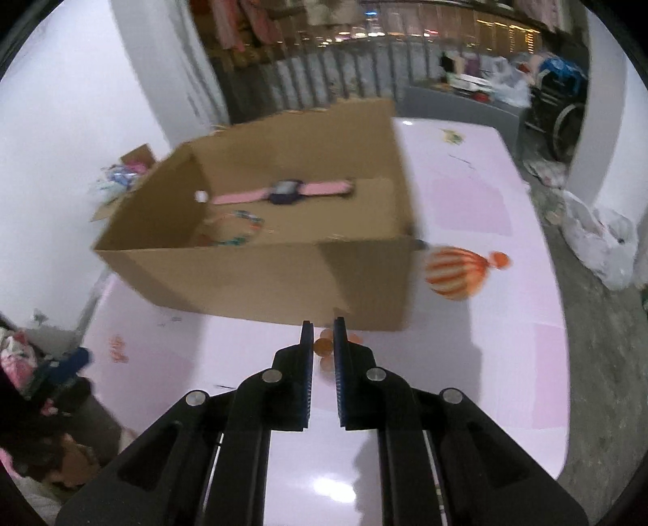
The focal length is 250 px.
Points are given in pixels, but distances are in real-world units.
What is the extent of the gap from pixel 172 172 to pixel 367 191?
26.8 centimetres

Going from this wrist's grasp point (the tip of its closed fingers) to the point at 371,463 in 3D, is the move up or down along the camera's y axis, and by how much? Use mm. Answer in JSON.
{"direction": "down", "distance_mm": 98}

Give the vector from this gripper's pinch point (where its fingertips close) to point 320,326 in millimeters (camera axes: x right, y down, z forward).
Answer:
(-1, 11, 68)

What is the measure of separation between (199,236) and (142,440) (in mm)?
321

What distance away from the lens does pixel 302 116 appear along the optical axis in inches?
9.98

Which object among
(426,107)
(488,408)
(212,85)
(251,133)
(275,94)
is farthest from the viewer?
(275,94)

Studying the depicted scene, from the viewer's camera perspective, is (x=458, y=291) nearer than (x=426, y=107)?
Yes

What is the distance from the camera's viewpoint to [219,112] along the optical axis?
3.769 ft

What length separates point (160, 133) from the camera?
3.061 ft

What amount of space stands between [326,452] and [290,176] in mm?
321

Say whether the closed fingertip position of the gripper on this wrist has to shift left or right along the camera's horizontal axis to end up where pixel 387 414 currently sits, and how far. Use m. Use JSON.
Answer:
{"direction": "right", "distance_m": 0.017}

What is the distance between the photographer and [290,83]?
5.999 feet

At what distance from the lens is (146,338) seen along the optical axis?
0.231m

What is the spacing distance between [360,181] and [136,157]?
58.00 inches

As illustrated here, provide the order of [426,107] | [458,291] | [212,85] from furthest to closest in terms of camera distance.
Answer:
[212,85]
[426,107]
[458,291]

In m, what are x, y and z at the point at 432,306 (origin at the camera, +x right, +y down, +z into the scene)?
(0.093, 0.032, 0.191)

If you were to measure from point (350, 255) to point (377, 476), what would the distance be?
0.151 meters

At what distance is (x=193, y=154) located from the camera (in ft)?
1.024

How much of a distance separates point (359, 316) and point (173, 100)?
1.434 m

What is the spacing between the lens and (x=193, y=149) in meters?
0.305

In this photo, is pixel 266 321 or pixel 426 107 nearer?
pixel 266 321

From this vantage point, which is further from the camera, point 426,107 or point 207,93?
point 207,93

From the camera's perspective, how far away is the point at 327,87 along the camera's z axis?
5.908ft

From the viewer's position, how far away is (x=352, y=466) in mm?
130

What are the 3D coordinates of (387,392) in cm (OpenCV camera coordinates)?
(2.1, 3.8, 6.8)

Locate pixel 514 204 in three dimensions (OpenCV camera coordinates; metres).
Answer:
(0.246, -0.081, 0.239)

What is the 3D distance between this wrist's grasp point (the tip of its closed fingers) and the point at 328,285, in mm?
28
